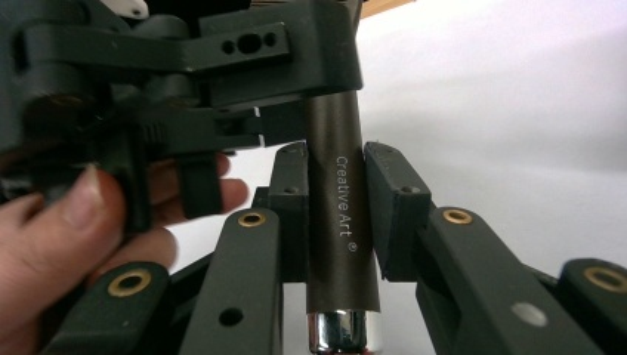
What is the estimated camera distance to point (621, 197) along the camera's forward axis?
0.13m

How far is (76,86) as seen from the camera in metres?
0.07

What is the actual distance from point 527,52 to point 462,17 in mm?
92

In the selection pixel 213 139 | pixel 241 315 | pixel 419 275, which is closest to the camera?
pixel 241 315

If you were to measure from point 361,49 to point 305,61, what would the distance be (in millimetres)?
304

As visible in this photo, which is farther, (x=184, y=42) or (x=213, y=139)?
(x=213, y=139)

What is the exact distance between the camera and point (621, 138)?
0.460ft

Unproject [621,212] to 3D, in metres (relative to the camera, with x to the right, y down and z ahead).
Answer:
(0.120, 0.014, 0.124)

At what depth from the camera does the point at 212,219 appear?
314 mm

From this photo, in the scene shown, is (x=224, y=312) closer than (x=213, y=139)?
Yes

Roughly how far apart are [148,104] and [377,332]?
7.9 cm

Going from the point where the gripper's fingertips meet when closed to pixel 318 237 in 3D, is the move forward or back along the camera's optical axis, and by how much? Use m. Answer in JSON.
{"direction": "back", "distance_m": 0.027}

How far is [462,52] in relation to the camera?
0.24 meters

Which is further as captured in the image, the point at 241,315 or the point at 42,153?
the point at 42,153

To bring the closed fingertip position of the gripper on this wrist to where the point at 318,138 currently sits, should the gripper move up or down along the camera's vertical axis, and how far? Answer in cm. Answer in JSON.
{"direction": "up", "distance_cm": 1.8}

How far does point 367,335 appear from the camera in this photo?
75 millimetres

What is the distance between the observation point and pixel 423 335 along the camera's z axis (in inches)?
5.48

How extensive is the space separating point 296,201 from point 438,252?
3.2 centimetres

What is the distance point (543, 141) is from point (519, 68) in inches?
2.55

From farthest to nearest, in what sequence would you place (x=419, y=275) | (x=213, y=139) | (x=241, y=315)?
1. (x=213, y=139)
2. (x=419, y=275)
3. (x=241, y=315)

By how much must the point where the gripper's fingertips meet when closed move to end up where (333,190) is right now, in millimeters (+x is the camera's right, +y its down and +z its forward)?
(-3, -3, -24)

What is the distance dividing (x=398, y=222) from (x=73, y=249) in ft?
0.27

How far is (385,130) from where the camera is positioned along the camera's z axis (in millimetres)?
243

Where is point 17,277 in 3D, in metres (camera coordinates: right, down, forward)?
(-0.075, 0.025, 0.081)

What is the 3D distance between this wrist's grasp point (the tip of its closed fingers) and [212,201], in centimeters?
6.3

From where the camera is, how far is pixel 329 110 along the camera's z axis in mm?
95

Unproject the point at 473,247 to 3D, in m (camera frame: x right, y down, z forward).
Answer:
(0.031, 0.014, 0.061)
